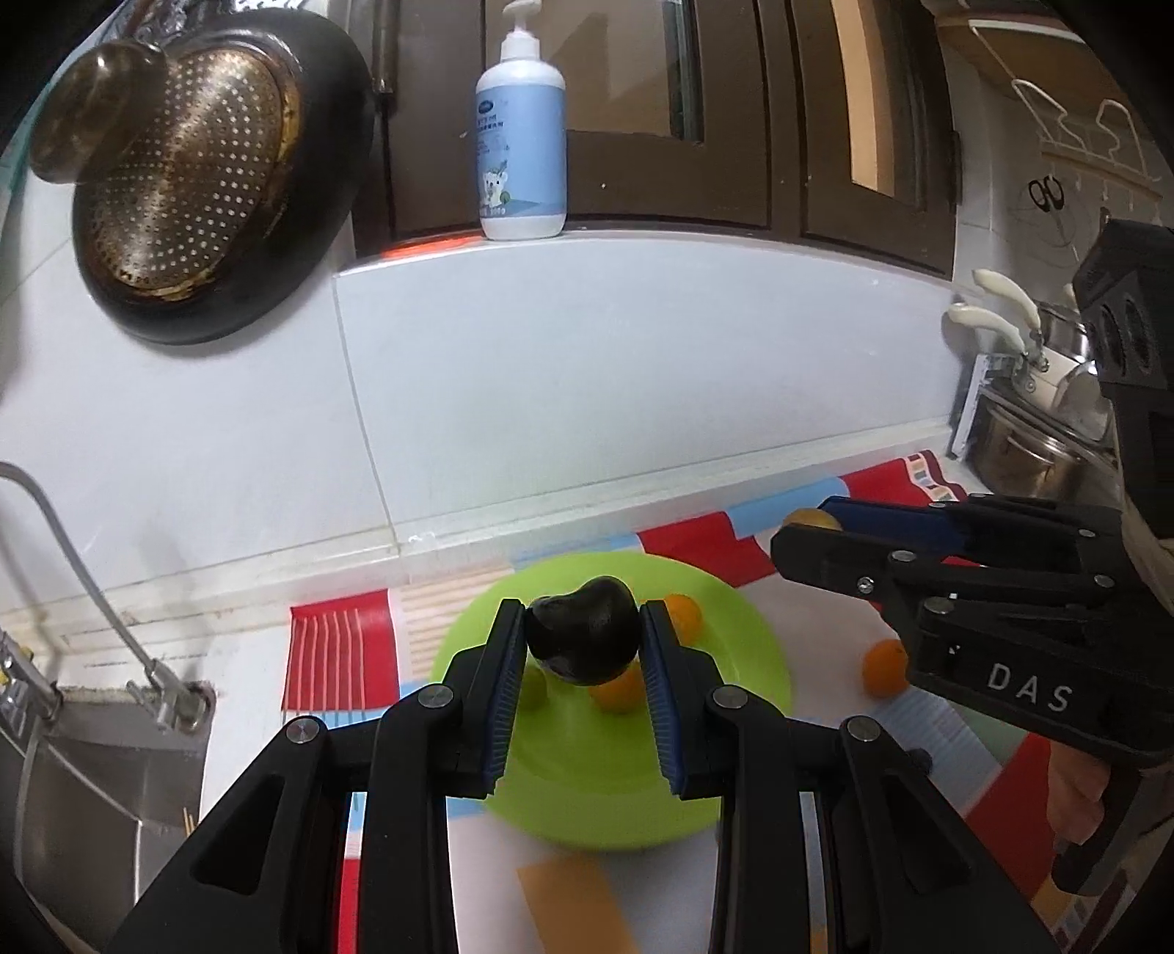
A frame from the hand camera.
Q: is the glossy dark fruit thinner than 6.7 centimeters across
[1] No [2] Yes
A: 2
Q: How far away from the viewer does the lime-green plate sit?
[1] 20.2 centimeters [2] 10.8 centimeters [3] 5.8 centimeters
A: 1
Q: Which lies at the greater depth: the pump bottle or the glossy dark fruit?
[1] the glossy dark fruit [2] the pump bottle
A: 2
